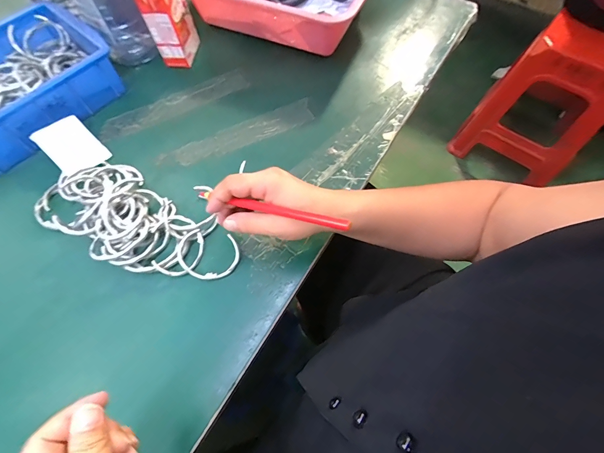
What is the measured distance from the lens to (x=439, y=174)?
129.9cm

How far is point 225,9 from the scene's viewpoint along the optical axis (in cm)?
47.6

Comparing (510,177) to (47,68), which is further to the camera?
(510,177)

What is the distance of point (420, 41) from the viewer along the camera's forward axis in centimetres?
49.9

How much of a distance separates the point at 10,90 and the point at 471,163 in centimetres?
139.2

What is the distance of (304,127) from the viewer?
44.1 centimetres

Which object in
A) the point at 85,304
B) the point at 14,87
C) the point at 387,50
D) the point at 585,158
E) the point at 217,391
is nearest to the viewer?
the point at 217,391

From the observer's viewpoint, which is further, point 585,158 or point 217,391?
point 585,158

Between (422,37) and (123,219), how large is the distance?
1.703ft

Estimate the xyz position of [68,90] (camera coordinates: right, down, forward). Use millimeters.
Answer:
(-316, -183, 412)

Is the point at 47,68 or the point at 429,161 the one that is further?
the point at 429,161

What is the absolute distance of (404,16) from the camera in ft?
1.753

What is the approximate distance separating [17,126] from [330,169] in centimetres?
40.7

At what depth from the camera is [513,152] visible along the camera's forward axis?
1.155 meters

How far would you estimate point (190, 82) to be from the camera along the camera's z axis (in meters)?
0.480

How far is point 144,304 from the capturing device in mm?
340

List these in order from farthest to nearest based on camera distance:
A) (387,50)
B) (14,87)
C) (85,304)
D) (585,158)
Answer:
(585,158) → (387,50) → (14,87) → (85,304)

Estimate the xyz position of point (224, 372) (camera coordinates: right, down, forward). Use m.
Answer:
(-0.078, 0.145, 0.311)

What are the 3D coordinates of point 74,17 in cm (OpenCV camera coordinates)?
(-34.1, -31.4, 45.5)

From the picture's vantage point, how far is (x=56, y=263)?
36.8 centimetres

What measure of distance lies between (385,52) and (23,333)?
0.613 meters

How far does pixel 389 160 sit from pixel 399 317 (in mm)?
1124

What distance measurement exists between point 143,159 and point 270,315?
27.4 centimetres
